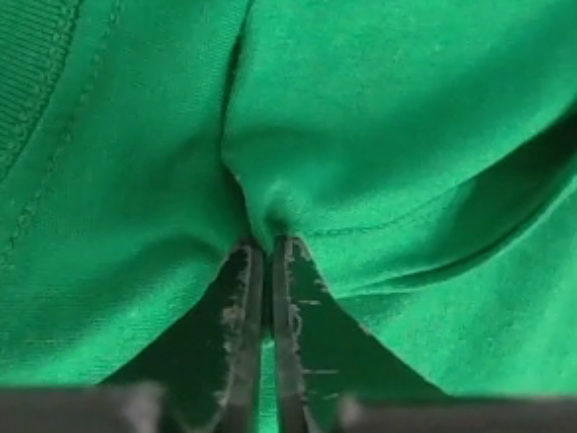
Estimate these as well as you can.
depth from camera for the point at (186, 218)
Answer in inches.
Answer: About 5.8in.
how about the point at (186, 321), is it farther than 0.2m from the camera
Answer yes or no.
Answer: No.
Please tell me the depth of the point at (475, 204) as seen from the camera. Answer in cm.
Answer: About 18.7cm.
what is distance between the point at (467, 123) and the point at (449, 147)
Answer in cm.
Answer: About 0.7cm.
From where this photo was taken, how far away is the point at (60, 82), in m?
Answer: About 0.123m.
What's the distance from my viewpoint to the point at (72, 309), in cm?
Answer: About 13.9cm.
